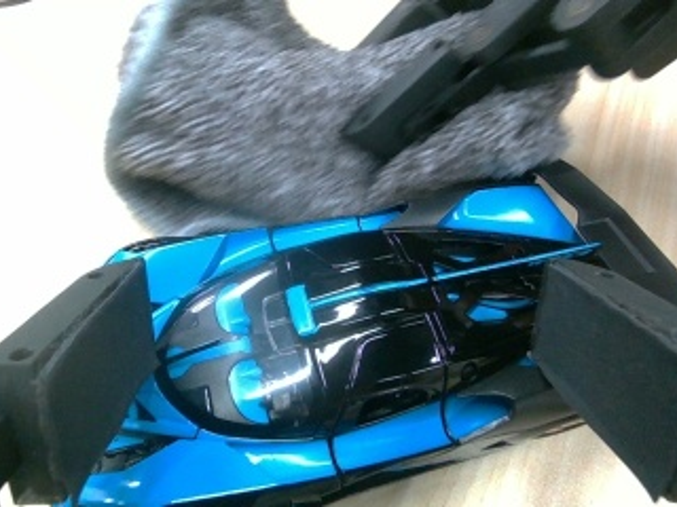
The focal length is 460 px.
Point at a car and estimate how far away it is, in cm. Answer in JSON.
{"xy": [345, 377], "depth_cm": 9.3}
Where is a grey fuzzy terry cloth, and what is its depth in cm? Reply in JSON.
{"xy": [231, 157], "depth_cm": 12.3}
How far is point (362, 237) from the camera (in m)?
0.114
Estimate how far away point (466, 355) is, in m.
0.096
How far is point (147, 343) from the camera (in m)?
0.085
